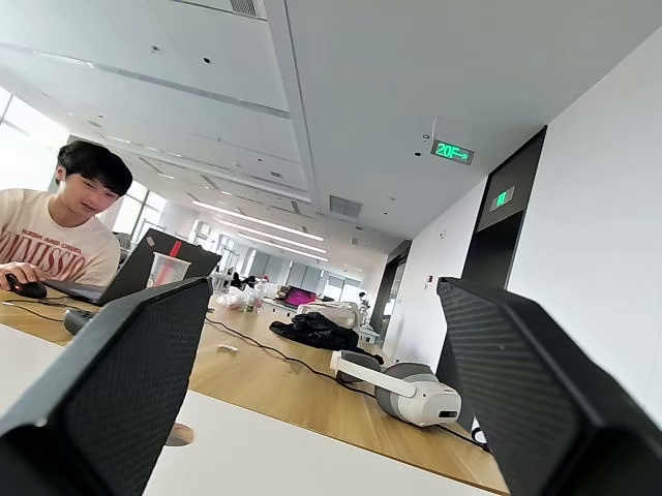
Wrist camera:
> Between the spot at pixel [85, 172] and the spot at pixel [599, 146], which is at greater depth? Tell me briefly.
Probably the spot at pixel [599, 146].
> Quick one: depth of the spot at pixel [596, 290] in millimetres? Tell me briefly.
Roughly 1306 mm.
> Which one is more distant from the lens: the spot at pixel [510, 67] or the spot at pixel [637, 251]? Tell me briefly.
The spot at pixel [510, 67], I'd say.
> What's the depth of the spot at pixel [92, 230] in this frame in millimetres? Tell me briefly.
Maybe 1071 mm.
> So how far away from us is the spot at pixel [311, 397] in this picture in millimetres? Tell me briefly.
Depth: 572 mm.
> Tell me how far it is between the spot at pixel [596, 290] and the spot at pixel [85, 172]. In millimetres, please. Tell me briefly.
Approximately 1903 mm.
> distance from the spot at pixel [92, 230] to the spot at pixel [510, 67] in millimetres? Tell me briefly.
I get 2161 mm.
